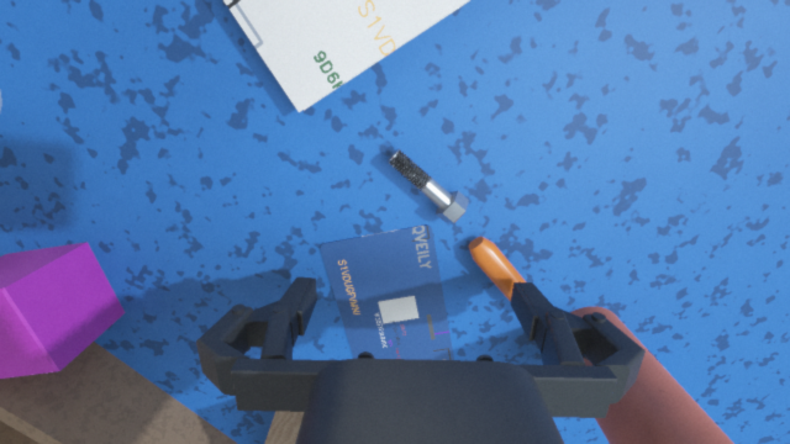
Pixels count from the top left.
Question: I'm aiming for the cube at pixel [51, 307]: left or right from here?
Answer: Relative to the end effector, the cube at pixel [51, 307] falls on the left.

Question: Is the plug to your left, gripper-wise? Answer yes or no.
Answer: No.

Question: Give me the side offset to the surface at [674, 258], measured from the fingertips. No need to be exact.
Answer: The side-to-side move that centers the gripper on the surface at [674, 258] is 0.13 metres right.

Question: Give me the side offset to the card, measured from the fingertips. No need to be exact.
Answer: Compared with the fingertips, the card sits off to the side by 0.01 metres left.

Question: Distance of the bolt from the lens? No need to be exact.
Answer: The camera sees the bolt at a depth of 0.15 metres.

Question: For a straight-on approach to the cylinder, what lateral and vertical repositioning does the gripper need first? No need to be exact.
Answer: The alignment correction needed for the cylinder in the end effector's frame is 0.09 metres right and 0.02 metres down.

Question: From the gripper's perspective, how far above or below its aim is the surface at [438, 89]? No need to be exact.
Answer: In the wrist camera image, the vertical offset of the surface at [438, 89] from the gripper's pointing line is 0.08 metres up.

